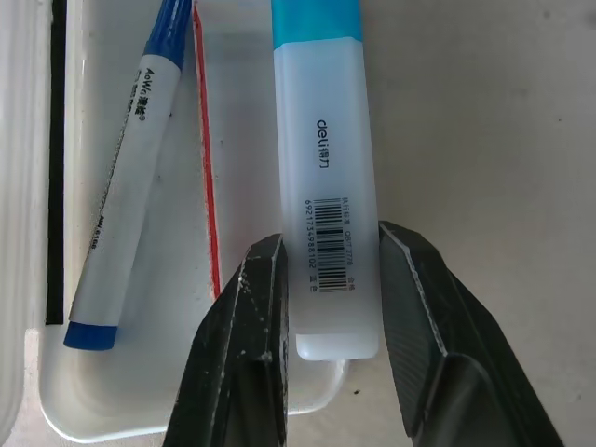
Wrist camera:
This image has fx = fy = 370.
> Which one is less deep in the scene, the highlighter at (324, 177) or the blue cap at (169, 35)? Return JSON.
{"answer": "highlighter"}
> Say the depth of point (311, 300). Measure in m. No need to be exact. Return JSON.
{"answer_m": 0.09}
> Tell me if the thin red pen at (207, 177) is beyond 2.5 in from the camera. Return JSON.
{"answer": true}
